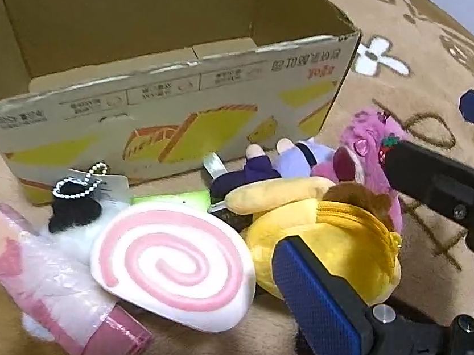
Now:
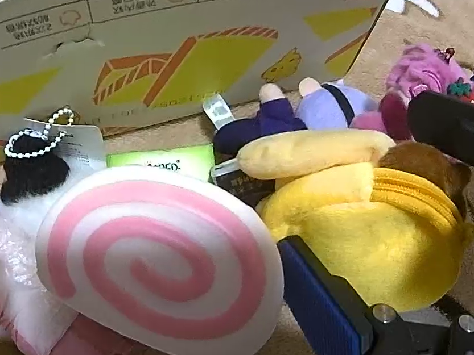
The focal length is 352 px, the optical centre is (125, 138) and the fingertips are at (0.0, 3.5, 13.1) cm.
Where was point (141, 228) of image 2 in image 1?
[164, 240]
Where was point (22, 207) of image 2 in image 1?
[67, 234]
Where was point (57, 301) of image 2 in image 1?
[98, 299]
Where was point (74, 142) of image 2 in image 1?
[106, 188]
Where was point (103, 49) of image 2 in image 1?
[133, 121]
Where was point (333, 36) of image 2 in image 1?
[302, 104]
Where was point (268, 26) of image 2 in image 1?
[250, 103]
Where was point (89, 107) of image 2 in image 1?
[118, 162]
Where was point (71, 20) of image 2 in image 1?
[114, 102]
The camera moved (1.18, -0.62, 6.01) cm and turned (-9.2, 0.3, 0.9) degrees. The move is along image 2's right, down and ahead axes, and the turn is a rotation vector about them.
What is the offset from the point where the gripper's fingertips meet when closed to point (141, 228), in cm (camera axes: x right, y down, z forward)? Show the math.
Same point in image 1: (164, 240)
Lens distortion: small
Corrected for the turn = (164, 240) rotated by (9.2, -0.3, -0.9) degrees = (162, 180)
Parallax in y = 180 - 228 = -48 px
Pixels from centre = 180 - 138 = 42 px
Depth = (focal length * move down - pixels from centre * move ahead) / parallax = (352 * (-0.62) - 42 * 6.01) / (-48) = (-218.24 - 252.42) / (-48) = -470.66 / (-48) = 9.8 cm
Right of the camera = (x - centre x) * depth / focal length = (141 - 125) * 9.8 / 352 = 0.4 cm
Down from the camera = (y - centre y) * depth / focal length = (228 - 138) * 9.8 / 352 = 2.5 cm
From the fingertips = (right, down, depth) - fingertips = (0.4, 2.5, 9.8) - (0.0, 3.5, 13.1) = (0.4, -1.0, -3.3) cm
Between the fingers? maybe
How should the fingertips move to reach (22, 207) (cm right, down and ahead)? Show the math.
Same point in image 1: (67, 234)
Lens distortion: small
Corrected for the turn = (67, 234) rotated by (9.2, -0.3, -0.9) degrees = (68, 176)
Parallax in x = 68 - 22 = 46 px
Pixels from centre = 68 - 125 = -57 px
Depth = (focal length * move right - pixels from centre * move ahead) / parallax = (352 * 1.18 - (-57) * 6.01) / 46 = (415.36 - (-342.57)) / 46 = 757.93 / 46 = 16.5 cm
Right of the camera ~ -5.0 cm
Down from the camera ~ 3.4 cm
From the fingertips = (right, down, depth) - fingertips = (-5.0, 3.4, 16.5) - (0.0, 3.5, 13.1) = (-5.0, -0.1, 3.4) cm
Between the fingers? no
